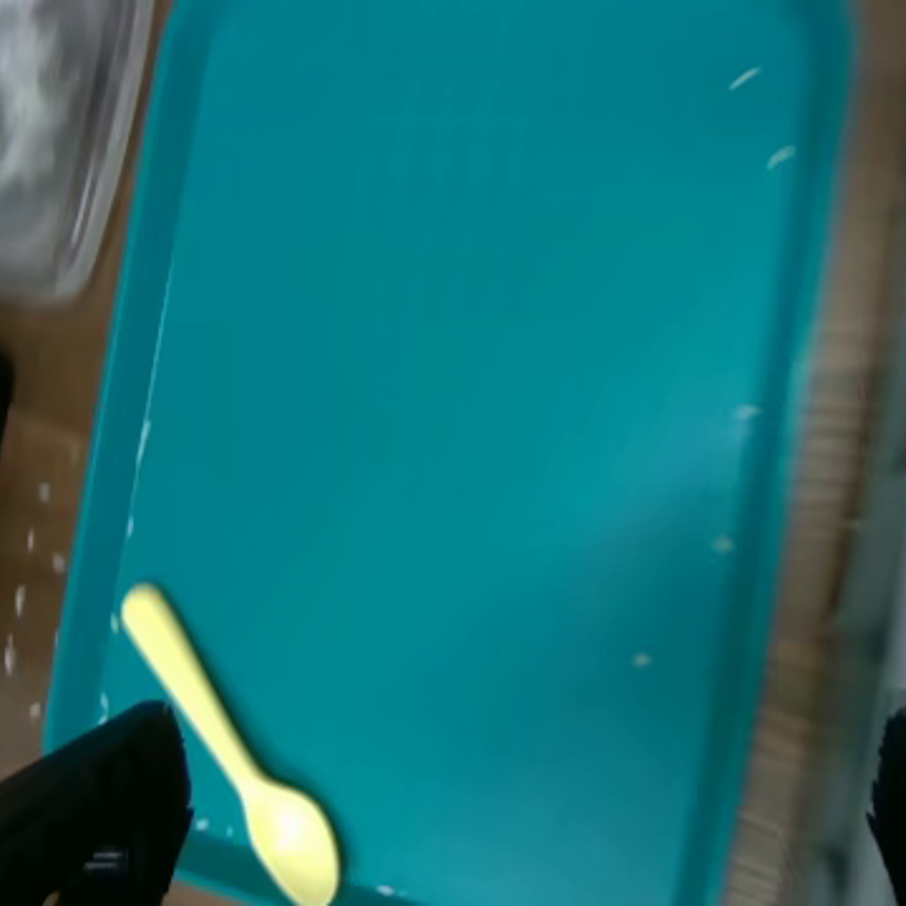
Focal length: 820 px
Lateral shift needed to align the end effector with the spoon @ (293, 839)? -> Approximately 98 mm to the left.
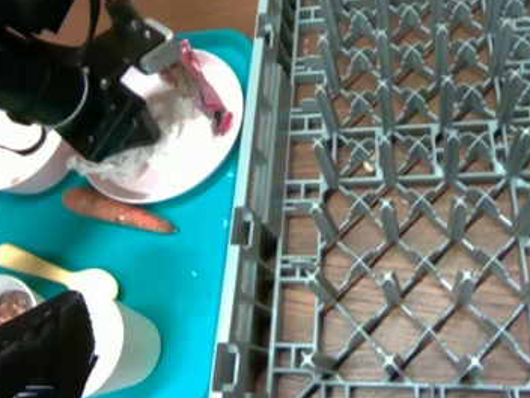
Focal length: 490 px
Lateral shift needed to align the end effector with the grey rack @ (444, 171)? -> Approximately 103 mm to the right.
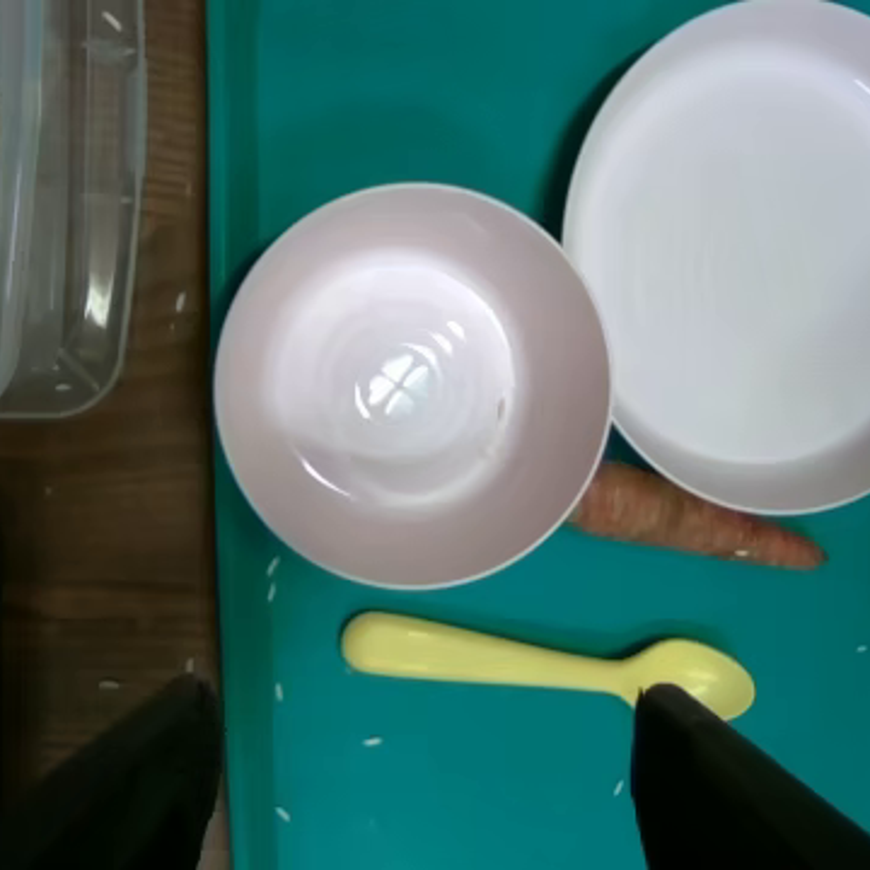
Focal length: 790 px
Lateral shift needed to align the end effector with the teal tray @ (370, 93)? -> Approximately 20 mm to the left.
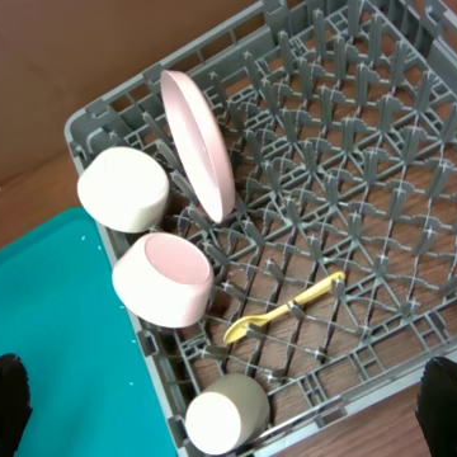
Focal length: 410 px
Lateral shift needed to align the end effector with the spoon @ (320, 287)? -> Approximately 110 mm to the right.
